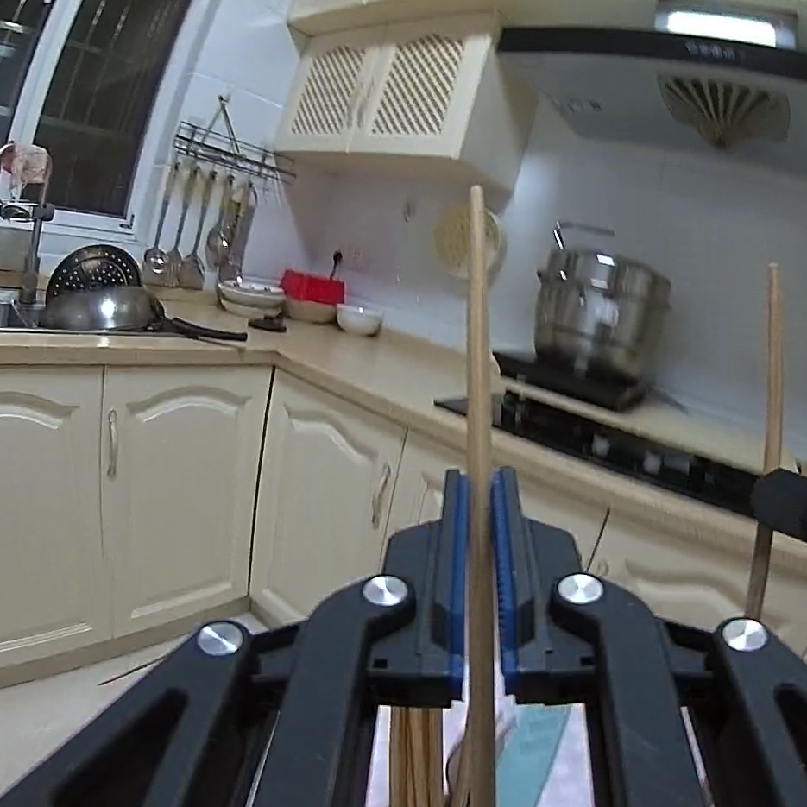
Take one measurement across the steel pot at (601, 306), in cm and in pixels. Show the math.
Real span ≈ 27.0 cm
Edges: (536, 302), (662, 323)
Span in the image = √((662 - 536)² + (323 - 302)²) = 128 px
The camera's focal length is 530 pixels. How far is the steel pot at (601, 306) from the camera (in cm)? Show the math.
Distance from the camera = focal length × real span / span in the image = 530 × 27.0 / 128 = 111.8 cm
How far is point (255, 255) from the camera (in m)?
1.692
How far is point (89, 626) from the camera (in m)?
0.838
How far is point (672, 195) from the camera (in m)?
1.298
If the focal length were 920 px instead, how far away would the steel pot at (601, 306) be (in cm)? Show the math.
Distance from the camera = focal length × real span / span in the image = 920 × 27.0 / 128 = 194.1 cm
